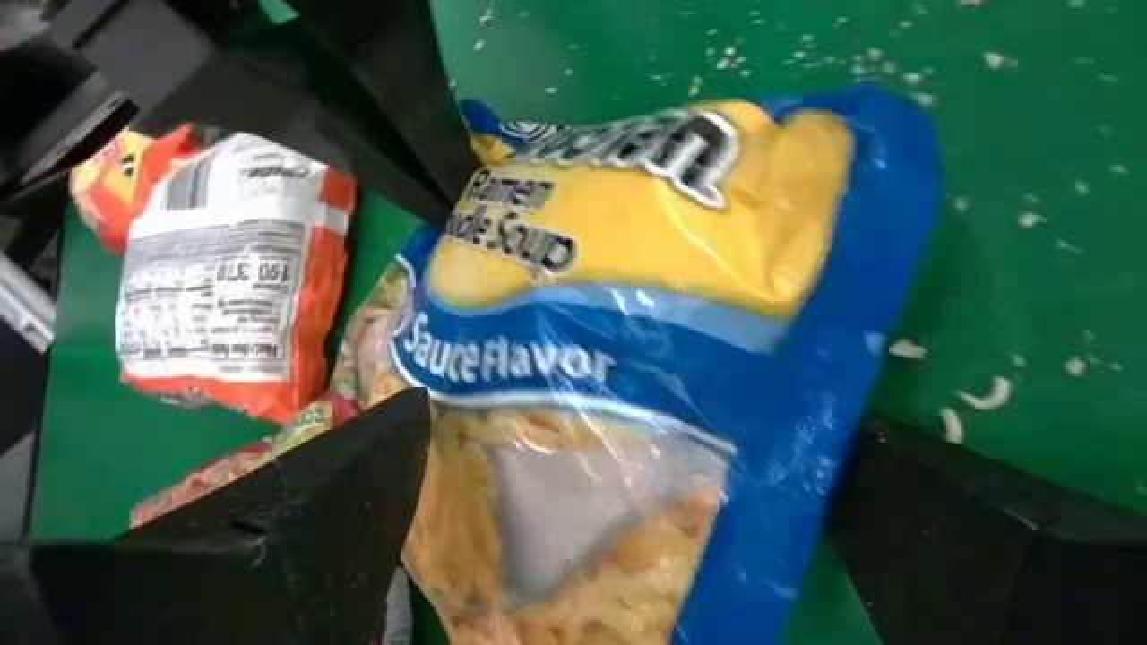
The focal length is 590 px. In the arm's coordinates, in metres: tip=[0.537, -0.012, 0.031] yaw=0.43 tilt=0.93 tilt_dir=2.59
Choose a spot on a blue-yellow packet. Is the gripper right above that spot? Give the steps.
Blue-yellow packet: pixel (635, 319)
Spot straight below the gripper: (625, 423)
Error right in the picture: about 0.017 m
Error up in the picture: about 0.009 m
Picture right, in the arm's axes = (cos(yaw), sin(yaw)) = (cos(0.43), sin(0.43)) = (0.909, 0.417)
Picture up, in the arm's axes = (-sin(yaw), cos(yaw)) = (-0.417, 0.909)
Move = error right * picture right + error up * picture up = 0.017 * (0.909, 0.417) + 0.009 * (-0.417, 0.909) = (0.012, 0.015) m
Target = tip + move = (0.537, -0.012) + (0.012, 0.015) = (0.549, 0.003) m
Length of the move = sqrt(0.012^2 + 0.015^2) = 0.019 m
Lined up (within 0.02 m)? 0.019 < 0.02, so yes
